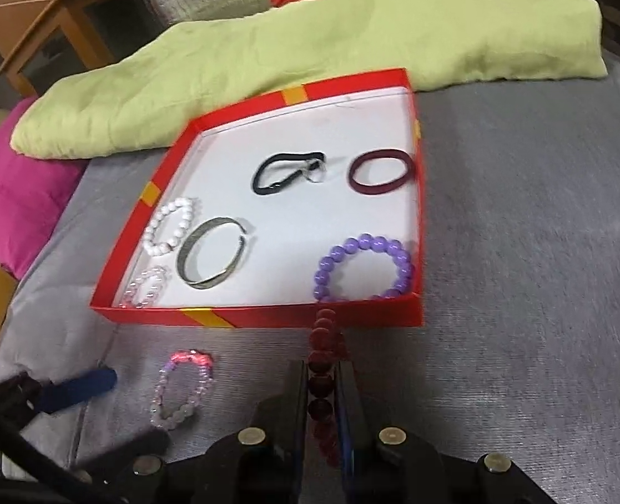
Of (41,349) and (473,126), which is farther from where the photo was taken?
(41,349)

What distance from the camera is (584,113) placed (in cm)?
23.5

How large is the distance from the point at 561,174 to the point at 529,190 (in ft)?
0.126

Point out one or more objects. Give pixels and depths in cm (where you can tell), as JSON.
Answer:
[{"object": "red bracelet", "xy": [322, 379]}, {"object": "tray", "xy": [254, 316], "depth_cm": 19.3}]

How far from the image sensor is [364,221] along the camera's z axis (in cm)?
22.5

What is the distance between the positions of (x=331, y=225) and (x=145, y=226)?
0.206 m

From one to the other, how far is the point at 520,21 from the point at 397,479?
399 millimetres

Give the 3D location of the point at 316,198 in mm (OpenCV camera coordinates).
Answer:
(5, -41, 257)

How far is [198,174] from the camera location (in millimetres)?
354

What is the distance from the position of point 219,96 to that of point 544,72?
378mm

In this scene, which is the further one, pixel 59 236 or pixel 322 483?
pixel 59 236

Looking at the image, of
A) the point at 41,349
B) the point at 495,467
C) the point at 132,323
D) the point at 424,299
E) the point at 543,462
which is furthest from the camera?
the point at 41,349

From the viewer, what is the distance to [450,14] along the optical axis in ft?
0.935

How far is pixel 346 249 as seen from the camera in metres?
0.210

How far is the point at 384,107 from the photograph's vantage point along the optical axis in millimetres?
312

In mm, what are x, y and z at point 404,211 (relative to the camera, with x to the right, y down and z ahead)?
(62, -28, 219)

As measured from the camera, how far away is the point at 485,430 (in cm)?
12.6

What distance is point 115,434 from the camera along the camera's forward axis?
191 mm
